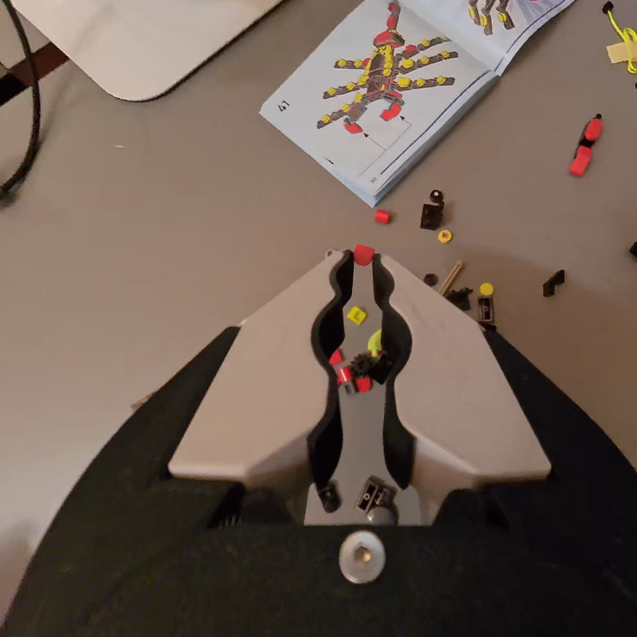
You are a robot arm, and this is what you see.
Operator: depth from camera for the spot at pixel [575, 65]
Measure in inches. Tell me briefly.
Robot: The spot at pixel [575, 65] sits 9.6 inches from the camera.
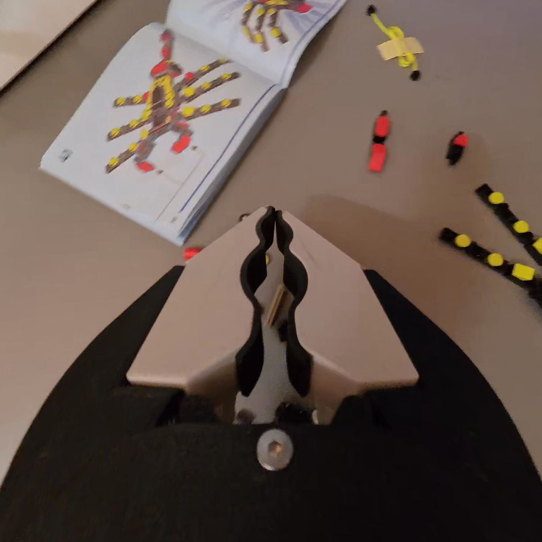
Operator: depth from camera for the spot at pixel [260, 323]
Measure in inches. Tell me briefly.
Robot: The spot at pixel [260, 323] sits 3.2 inches from the camera.
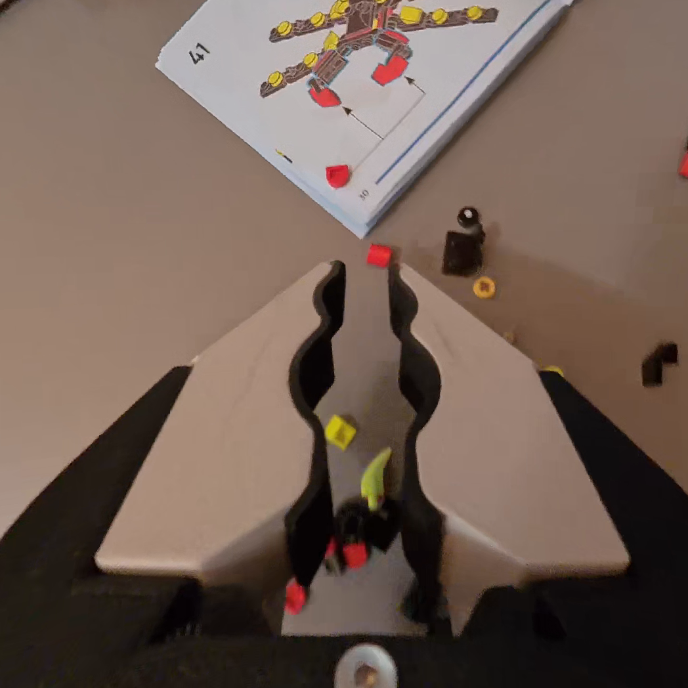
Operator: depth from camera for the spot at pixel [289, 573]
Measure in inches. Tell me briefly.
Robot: The spot at pixel [289, 573] sits 2.9 inches from the camera.
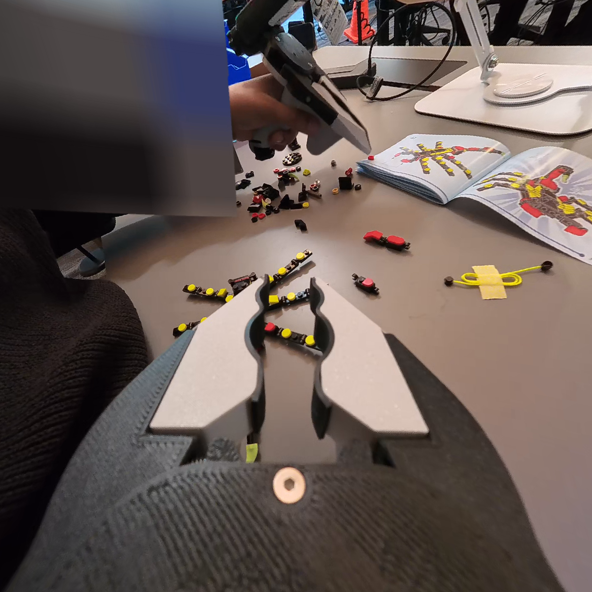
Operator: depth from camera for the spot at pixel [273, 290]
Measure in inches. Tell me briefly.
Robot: The spot at pixel [273, 290] sits 10.5 inches from the camera.
